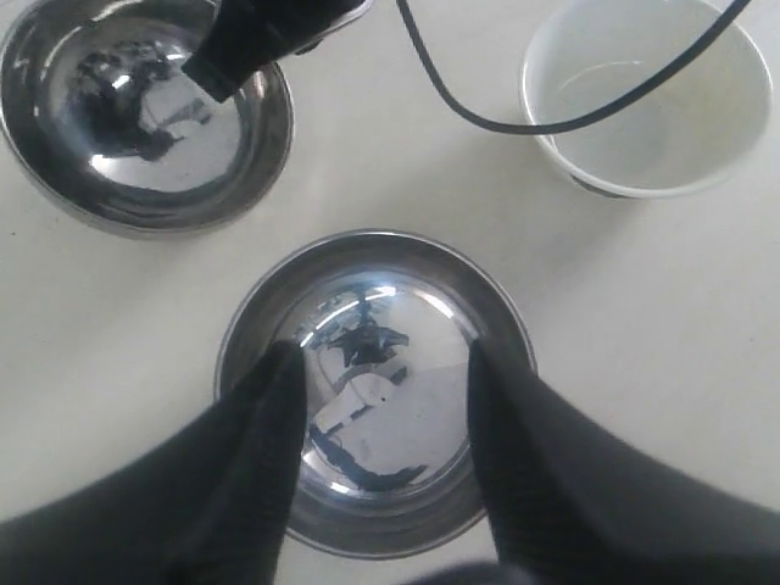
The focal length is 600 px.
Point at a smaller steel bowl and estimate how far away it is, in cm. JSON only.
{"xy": [385, 310], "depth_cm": 25.0}
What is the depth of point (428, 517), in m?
0.239
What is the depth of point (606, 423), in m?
0.314
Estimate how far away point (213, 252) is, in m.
0.361
